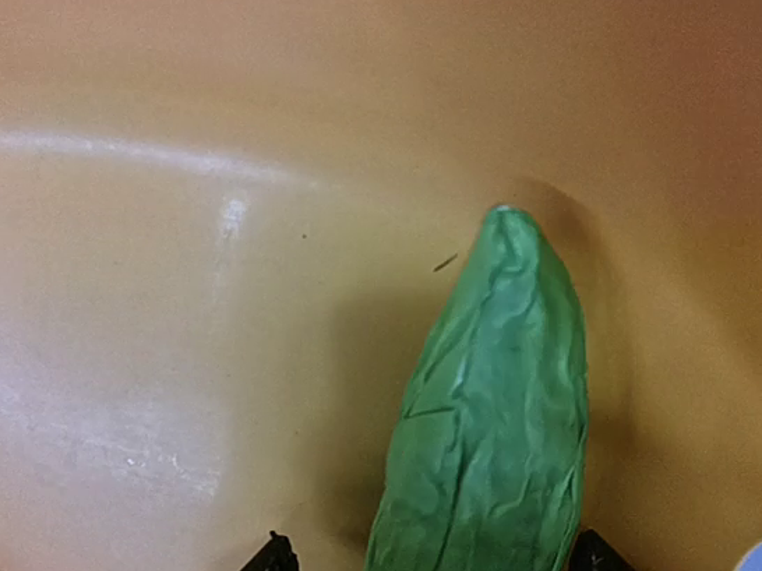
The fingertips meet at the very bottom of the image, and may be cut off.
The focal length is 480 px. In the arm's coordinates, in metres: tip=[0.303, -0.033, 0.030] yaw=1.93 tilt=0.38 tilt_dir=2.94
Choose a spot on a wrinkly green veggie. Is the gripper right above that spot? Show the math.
Wrinkly green veggie: pixel (477, 513)
Spot straight below the gripper: (432, 556)
Gap right in the image: about 0.004 m
Gap up in the image: about 0.022 m
Image right, in the arm's axes = (cos(yaw), sin(yaw)) = (cos(1.93), sin(1.93)) = (-0.352, 0.936)
Image up, in the arm's axes = (-sin(yaw), cos(yaw)) = (-0.936, -0.352)
Move = gap right * image right + gap up * image up = 0.004 * (-0.352, 0.936) + 0.022 * (-0.936, -0.352) = (-0.022, -0.004) m
Target = tip + move = (0.303, -0.033) + (-0.022, -0.004) = (0.281, -0.037) m
Distance to move = sqrt((-0.022)^2 + (-0.004)^2) = 0.022 m
Lined up (within 0.02 m)? 0.022 >= 0.02, so no
